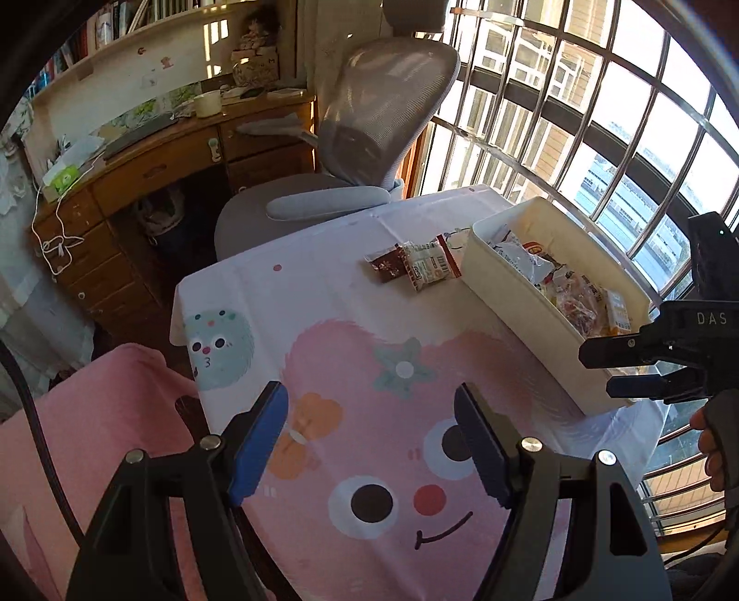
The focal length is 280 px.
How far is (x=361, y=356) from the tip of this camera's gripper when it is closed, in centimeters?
19.7

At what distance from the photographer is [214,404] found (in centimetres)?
27.7

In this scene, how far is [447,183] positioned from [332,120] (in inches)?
16.83

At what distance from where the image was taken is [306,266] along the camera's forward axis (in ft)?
1.30

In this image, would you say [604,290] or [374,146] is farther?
[374,146]

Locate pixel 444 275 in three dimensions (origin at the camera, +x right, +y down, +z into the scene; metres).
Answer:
(0.108, -0.054, 0.389)

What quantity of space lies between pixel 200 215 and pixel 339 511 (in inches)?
56.65

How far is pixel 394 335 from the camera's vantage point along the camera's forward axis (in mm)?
345

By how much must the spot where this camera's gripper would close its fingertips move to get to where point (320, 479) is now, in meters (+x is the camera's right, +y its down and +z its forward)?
(-0.047, 0.130, 0.116)

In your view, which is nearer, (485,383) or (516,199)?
(485,383)

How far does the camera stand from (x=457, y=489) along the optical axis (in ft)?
0.81

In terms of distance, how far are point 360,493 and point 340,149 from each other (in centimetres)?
84.8

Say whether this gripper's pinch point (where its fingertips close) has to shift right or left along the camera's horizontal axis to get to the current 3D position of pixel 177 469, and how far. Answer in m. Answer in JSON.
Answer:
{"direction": "left", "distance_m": 0.057}

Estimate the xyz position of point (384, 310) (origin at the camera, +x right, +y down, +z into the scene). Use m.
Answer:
(0.022, -0.003, 0.365)

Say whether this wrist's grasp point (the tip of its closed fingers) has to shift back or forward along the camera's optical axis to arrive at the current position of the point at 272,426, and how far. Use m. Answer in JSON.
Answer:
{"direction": "back", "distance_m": 0.032}

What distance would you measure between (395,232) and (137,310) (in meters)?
1.24

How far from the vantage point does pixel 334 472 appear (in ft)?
0.83

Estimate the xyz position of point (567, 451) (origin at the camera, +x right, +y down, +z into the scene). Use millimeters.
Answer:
(254, 175, 264)

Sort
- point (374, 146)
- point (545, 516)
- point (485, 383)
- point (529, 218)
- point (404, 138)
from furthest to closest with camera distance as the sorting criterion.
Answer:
point (374, 146) > point (404, 138) > point (529, 218) > point (485, 383) > point (545, 516)

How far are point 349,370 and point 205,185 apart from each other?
4.165ft

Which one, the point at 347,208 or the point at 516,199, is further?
the point at 516,199

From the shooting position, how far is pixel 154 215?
3.374 ft

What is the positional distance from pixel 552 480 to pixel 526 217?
0.52m

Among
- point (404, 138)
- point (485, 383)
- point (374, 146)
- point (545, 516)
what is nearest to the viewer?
point (545, 516)

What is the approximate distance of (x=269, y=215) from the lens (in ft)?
1.39

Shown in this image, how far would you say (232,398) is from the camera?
28.5 cm

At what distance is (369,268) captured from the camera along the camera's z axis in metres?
0.40
